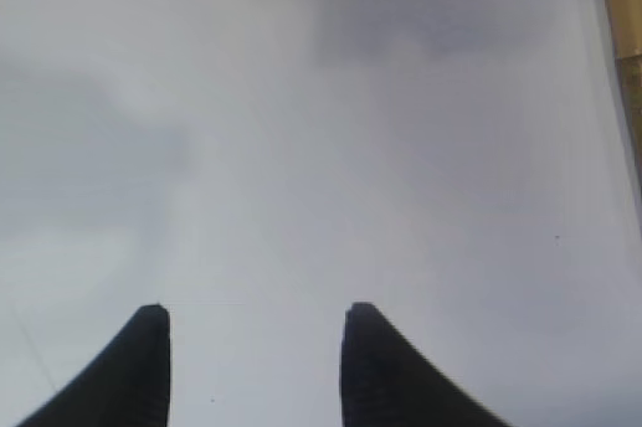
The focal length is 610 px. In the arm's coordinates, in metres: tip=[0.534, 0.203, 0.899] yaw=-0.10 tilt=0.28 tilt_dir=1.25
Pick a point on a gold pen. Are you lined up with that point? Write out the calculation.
Gold pen: pixel (630, 44)
Spot straight below the gripper: (231, 233)
Gap right in the image ≈ 0.158 m
Gap up in the image ≈ 0.077 m
Image right, in the arm's axes = (cos(yaw), sin(yaw)) = (cos(-0.10), sin(-0.10)) = (0.995, -0.100)
Image up, in the arm's axes = (-sin(yaw), cos(yaw)) = (0.100, 0.995)
Move = gap right × image right + gap up × image up = 0.158 × (0.995, -0.100) + 0.077 × (0.100, 0.995) = (0.165, 0.061) m
Target = tip + move = (0.534, 0.203) + (0.165, 0.061) = (0.699, 0.264) m
Length of the move = √(0.165² + 0.061²) = 0.176 m
Lined up (within 0.02 m)? 0.176 ≥ 0.02, so no
